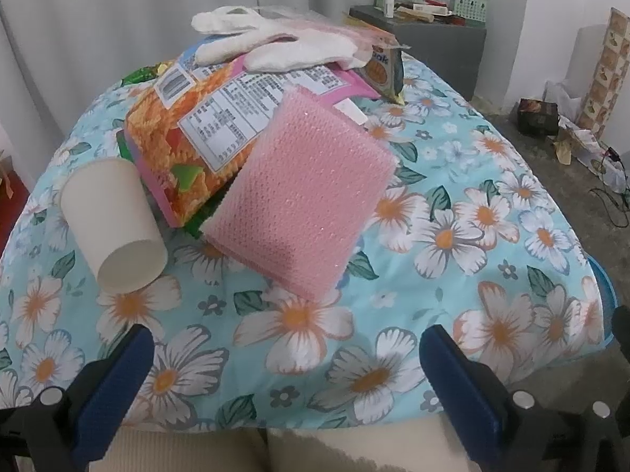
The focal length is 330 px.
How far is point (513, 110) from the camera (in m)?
1.258
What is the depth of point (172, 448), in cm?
19.8
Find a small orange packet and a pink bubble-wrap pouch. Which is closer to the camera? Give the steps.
Small orange packet: at (383, 71), depth ≈ 33.5 cm
Pink bubble-wrap pouch: at (302, 197), depth ≈ 18.5 cm
Comparison: 18.5 < 33.5
Closer: pink bubble-wrap pouch
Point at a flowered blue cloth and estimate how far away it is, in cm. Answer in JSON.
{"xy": [482, 223], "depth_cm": 23.1}
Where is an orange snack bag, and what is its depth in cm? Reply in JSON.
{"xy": [197, 133], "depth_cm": 22.3}
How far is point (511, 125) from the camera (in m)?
1.224
